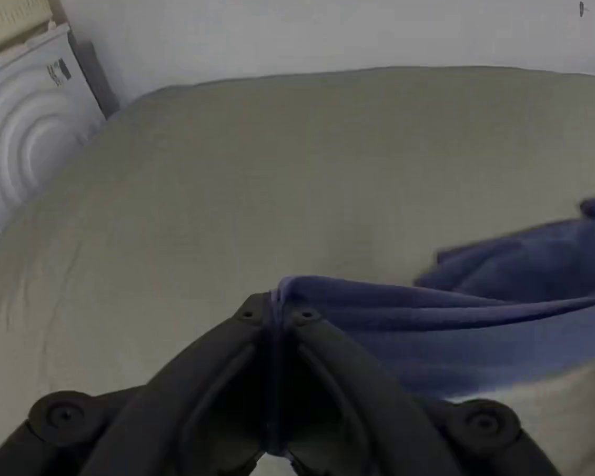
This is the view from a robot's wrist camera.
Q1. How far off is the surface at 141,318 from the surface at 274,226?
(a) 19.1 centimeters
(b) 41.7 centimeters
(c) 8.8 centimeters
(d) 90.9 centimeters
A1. a

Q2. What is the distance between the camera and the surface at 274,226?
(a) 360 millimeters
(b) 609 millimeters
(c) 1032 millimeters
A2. a

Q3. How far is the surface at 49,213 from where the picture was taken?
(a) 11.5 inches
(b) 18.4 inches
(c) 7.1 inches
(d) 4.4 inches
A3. b

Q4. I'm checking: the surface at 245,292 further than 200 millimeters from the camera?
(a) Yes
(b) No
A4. a

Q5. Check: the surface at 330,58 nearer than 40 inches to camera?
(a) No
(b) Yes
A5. b

